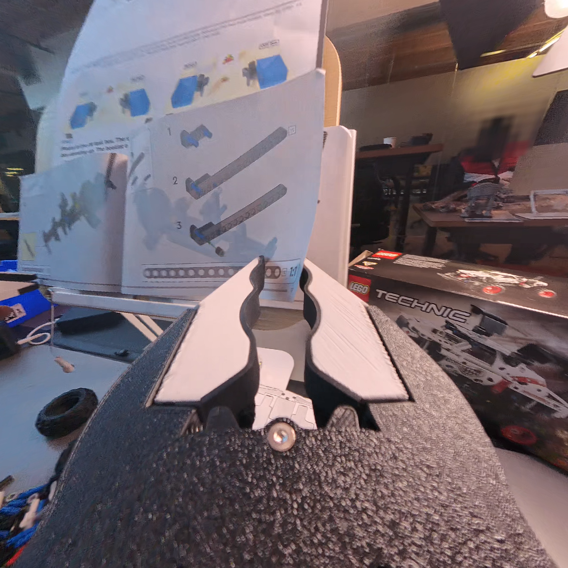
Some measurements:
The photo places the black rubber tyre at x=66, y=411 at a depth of 0.272 meters.
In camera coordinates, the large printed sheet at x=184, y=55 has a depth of 0.210 meters.
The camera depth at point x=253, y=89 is 0.185 meters.
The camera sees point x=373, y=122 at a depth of 2.986 meters.
